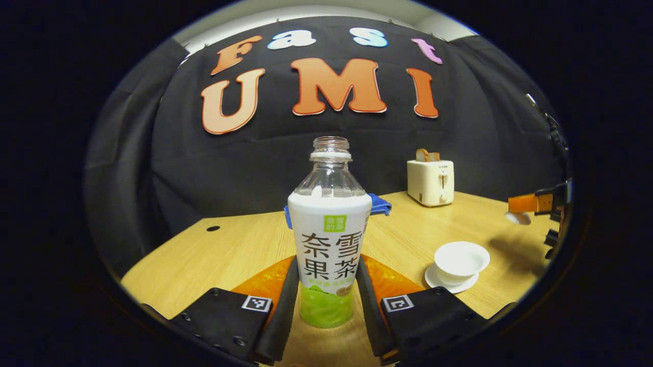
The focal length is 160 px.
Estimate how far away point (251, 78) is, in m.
0.459
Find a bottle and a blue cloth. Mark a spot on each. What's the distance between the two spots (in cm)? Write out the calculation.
Bottle: at (329, 202), depth ≈ 9.0 cm
Blue cloth: at (381, 207), depth ≈ 49.9 cm
Difference in the image plane ≈ 18.8 cm
Depth difference = 49.9 - 9.0 = 40.9 cm
Distance = √(difference in the image plane² + depth difference²) = √(18.8² + 40.9²) = 45.0 cm
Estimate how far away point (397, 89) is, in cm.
53.1
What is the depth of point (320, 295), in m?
0.109
